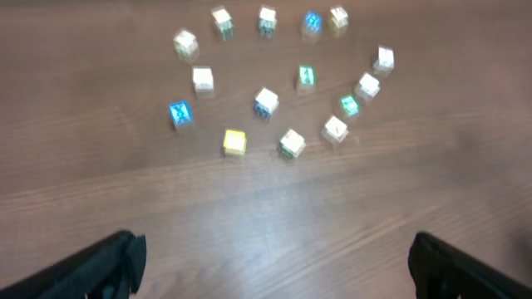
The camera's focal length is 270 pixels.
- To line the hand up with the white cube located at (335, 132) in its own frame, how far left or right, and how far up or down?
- The gripper should go 11.4 centimeters to the right and 10.0 centimeters down.
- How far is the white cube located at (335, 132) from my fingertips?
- I estimate 37.8 centimeters.
